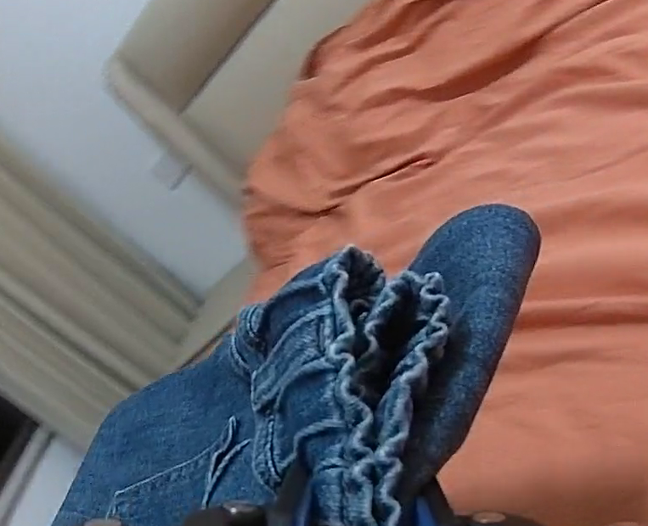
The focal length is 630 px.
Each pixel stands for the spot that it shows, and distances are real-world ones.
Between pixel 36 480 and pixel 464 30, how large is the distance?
1.453 meters

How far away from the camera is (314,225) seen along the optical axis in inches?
41.84

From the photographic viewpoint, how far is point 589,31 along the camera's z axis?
2.296ft

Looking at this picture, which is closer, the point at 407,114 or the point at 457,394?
the point at 457,394

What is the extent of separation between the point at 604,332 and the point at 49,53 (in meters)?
1.694

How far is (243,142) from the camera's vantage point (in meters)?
1.500

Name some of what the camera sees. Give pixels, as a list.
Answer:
- pants (169, 450)

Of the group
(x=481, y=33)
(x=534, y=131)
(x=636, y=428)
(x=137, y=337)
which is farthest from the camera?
(x=137, y=337)

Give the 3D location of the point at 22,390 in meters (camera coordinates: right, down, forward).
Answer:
(-0.763, 0.302, 1.442)

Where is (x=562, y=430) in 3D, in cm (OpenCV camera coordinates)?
(14.8, 10.3, 36.4)

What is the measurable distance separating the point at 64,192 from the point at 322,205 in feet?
3.778

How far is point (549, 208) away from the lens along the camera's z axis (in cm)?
52.6

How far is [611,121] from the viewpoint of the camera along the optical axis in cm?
54.3

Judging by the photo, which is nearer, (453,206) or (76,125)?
(453,206)

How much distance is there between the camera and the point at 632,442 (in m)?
0.313

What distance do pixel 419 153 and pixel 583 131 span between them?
0.326 meters

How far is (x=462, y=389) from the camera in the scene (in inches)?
4.98

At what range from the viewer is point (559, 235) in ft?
1.633
